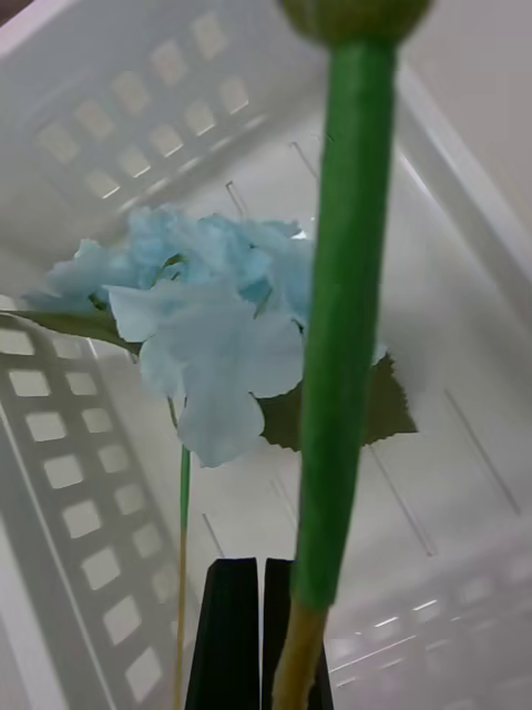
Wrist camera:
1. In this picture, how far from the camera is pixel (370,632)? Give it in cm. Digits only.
23.2
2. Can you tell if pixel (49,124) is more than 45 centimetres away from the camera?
No
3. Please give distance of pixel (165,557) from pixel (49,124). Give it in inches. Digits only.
10.0
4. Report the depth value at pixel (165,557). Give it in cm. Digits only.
26.1
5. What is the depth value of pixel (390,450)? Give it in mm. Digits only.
245
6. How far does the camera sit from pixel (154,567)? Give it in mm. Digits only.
250
